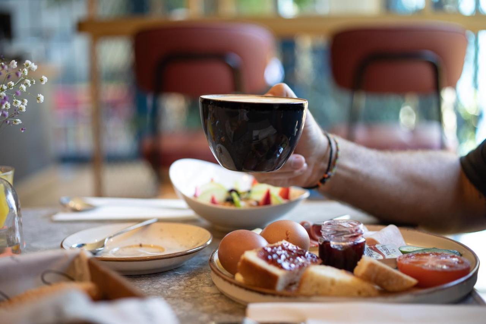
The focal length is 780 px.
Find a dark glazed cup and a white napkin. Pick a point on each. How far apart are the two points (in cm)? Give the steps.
Dark glazed cup: at (251, 129), depth ≈ 74.6 cm
White napkin: at (130, 209), depth ≈ 107.5 cm
Offset across the image ≈ 19.1 cm
Depth offset = 107.5 - 74.6 = 32.9 cm
Distance = √(offset across the image² + depth offset²) = √(19.1² + 32.9²) = 38.0 cm
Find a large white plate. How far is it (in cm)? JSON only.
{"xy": [401, 297], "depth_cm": 67.8}
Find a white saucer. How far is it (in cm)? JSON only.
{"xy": [145, 246], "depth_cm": 87.4}
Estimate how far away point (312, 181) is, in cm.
102.6
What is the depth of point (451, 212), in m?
1.059
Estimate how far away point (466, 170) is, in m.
1.060
